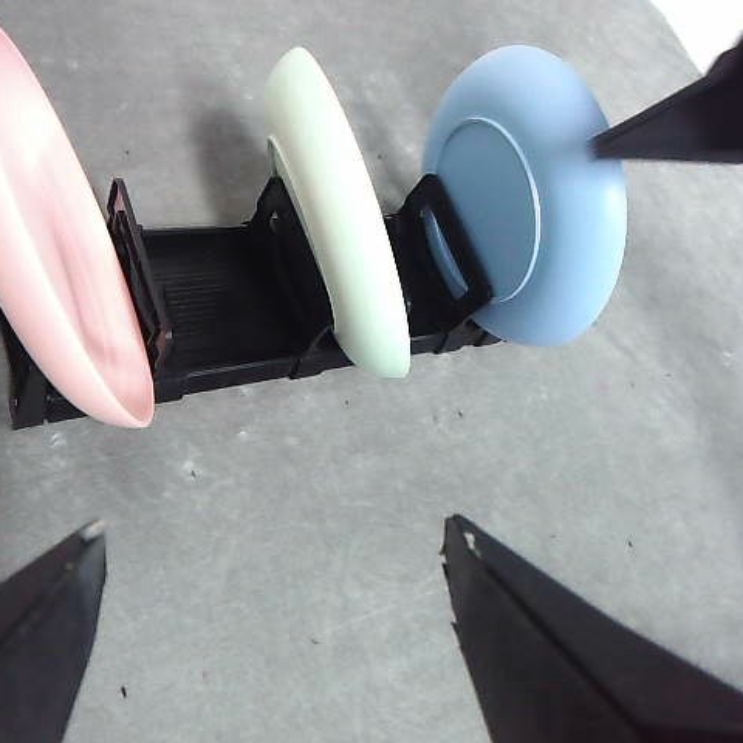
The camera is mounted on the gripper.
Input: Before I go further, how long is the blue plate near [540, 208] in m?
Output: 0.183
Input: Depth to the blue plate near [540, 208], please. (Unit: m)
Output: 0.411
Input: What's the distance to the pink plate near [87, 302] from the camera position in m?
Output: 0.387
